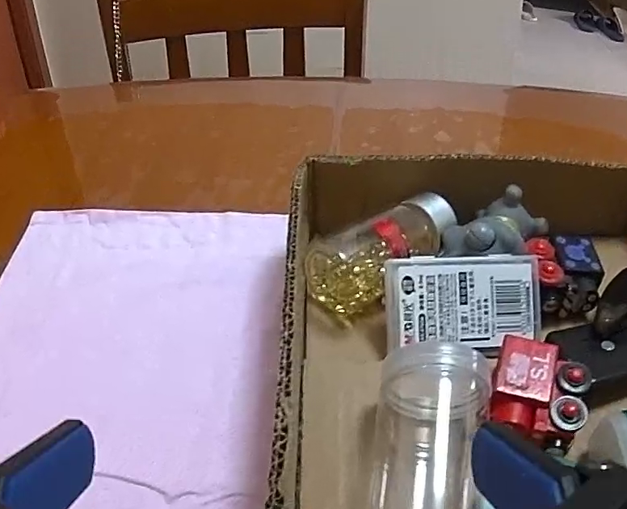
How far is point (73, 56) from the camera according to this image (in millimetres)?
2110

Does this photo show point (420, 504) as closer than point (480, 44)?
Yes

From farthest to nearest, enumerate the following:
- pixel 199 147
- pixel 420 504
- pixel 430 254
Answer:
pixel 199 147 > pixel 430 254 > pixel 420 504

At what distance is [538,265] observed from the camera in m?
0.34

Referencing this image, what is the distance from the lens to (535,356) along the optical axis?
11.05 inches

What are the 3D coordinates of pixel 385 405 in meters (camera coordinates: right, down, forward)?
(0.032, 0.066, 0.255)

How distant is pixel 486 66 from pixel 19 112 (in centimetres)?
185.6

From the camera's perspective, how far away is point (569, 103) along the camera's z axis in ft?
1.95

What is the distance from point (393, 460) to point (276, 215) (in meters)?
0.24

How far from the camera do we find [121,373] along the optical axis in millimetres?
333

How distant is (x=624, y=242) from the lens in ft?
1.31

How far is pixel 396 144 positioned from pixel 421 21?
65.53 inches

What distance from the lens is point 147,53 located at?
159.8 cm

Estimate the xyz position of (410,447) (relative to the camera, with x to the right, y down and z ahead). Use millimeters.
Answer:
(41, 79, 239)

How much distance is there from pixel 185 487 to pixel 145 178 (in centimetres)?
28.4

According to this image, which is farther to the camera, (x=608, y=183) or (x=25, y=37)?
(x=25, y=37)

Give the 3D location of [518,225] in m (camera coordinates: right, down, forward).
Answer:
(0.127, -0.019, 0.357)

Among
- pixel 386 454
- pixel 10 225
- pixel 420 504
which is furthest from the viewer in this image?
pixel 10 225

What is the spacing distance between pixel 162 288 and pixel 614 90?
2.56 meters

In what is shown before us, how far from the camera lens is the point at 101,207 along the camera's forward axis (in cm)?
45.7

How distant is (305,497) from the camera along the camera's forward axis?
26.4 cm

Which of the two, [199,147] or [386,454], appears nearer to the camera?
[386,454]

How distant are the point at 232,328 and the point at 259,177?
16.3 cm
